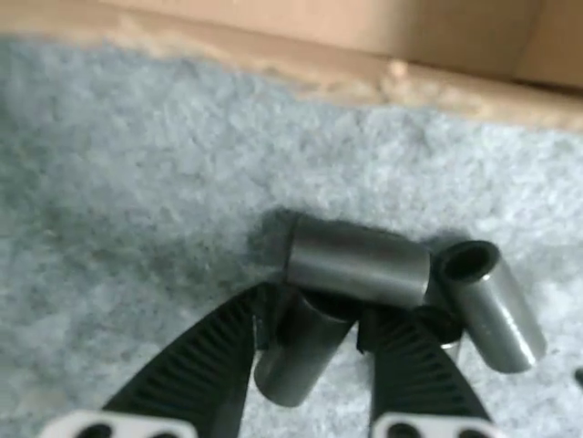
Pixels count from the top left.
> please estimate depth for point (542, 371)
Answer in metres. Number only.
0.121
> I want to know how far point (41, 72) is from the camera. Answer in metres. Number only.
0.087
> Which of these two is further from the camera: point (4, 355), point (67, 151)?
point (4, 355)
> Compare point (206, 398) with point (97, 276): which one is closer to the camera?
point (206, 398)
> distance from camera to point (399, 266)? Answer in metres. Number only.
0.099
